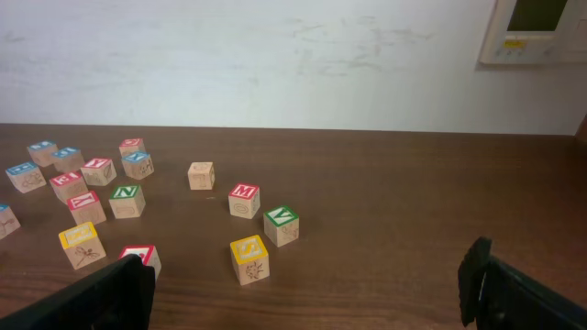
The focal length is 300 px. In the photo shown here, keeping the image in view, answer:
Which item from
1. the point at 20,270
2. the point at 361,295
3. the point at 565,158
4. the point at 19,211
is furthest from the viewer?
the point at 565,158

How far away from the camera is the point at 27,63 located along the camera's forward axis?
581mm

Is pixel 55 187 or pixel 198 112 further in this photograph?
pixel 198 112

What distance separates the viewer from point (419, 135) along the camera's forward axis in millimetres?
611

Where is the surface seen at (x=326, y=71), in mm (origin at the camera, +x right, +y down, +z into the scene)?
(69, -176, 570)

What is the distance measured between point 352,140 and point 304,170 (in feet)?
0.497

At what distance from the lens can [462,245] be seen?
342 millimetres

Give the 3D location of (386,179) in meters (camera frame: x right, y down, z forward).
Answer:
(0.149, 0.024, 0.462)

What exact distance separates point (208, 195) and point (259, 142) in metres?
0.182

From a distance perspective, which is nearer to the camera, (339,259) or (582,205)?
(339,259)

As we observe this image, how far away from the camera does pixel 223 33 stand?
54.3 centimetres

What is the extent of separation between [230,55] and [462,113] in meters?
0.475

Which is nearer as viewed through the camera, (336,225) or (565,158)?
(336,225)

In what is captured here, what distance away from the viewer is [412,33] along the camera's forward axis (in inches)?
20.96

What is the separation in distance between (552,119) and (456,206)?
0.390m

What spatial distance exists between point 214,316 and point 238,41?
1.516ft

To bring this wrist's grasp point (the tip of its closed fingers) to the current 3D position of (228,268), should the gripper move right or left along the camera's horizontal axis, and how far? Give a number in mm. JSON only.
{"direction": "left", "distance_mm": 64}

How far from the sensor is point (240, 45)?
552 millimetres

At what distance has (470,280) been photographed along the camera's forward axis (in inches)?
3.34

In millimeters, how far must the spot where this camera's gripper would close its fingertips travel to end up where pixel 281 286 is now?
214

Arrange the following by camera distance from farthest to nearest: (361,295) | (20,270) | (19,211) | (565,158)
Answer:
(565,158) > (19,211) > (20,270) > (361,295)

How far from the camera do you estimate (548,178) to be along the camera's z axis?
0.469m

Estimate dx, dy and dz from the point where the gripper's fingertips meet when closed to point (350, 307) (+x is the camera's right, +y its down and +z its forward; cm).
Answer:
(5.5, 9.7, 17.7)

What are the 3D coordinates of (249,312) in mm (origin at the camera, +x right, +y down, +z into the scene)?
(-38, 134, 268)

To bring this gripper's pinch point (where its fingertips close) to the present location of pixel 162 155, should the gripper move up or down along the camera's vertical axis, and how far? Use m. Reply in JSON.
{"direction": "up", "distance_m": 0.050}

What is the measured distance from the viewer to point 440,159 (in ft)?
1.708

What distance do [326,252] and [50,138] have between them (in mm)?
582
